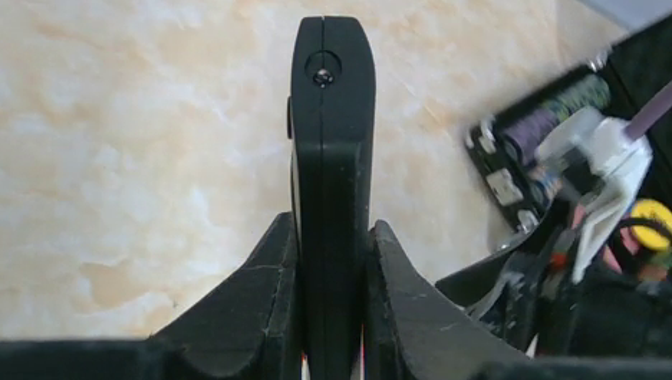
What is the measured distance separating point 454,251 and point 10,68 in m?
0.359

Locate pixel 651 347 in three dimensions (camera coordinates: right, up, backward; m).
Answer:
(0.150, -0.075, -0.300)

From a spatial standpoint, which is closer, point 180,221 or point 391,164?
point 180,221

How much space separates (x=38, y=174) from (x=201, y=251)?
11.1cm

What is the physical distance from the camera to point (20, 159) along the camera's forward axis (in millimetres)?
368

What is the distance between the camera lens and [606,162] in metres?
0.289

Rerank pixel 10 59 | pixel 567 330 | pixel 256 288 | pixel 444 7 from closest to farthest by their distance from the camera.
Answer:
1. pixel 256 288
2. pixel 567 330
3. pixel 10 59
4. pixel 444 7

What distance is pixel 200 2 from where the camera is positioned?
0.465 meters

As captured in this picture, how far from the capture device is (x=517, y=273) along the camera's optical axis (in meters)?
0.302

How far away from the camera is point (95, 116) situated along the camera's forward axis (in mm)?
398

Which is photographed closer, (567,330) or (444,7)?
(567,330)

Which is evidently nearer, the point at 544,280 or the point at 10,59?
the point at 544,280

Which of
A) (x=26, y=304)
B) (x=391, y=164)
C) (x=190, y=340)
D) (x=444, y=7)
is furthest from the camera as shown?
(x=444, y=7)

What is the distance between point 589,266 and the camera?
31.5 cm

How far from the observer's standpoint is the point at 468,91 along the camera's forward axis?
0.595 meters

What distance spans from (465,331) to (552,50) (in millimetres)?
664

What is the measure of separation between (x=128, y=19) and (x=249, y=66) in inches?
3.69

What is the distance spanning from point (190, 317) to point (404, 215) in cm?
42.7

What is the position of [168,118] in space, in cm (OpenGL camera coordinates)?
(-11.5, 5.0, -42.5)

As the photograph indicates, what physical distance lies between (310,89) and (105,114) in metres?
0.338

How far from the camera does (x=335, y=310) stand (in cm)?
11.2

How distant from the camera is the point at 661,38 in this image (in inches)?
24.89

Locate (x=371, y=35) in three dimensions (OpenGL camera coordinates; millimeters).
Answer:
(31, 139, -548)
